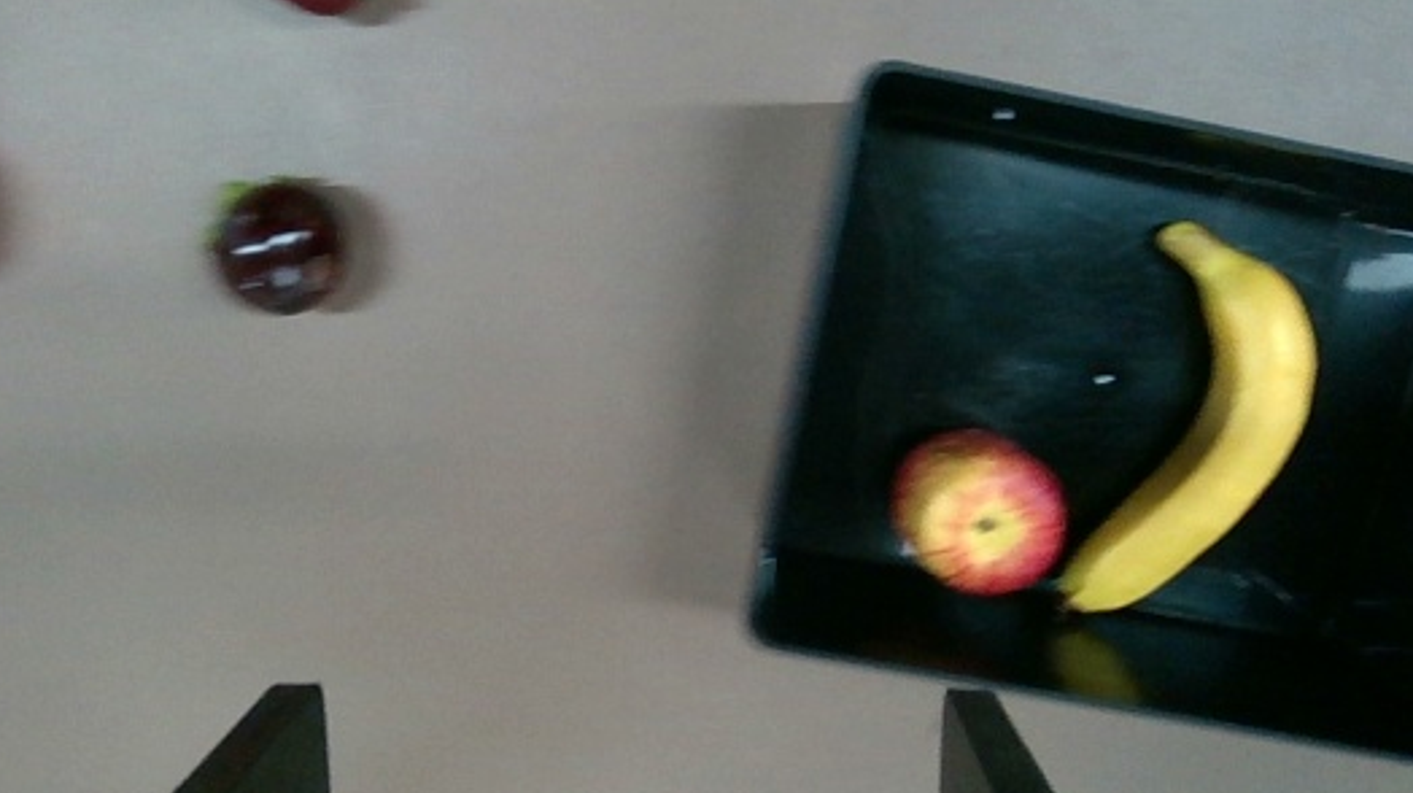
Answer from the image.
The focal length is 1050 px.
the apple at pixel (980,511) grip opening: 3.2 inches
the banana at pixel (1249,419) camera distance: 18.7 inches
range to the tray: 19.9 inches
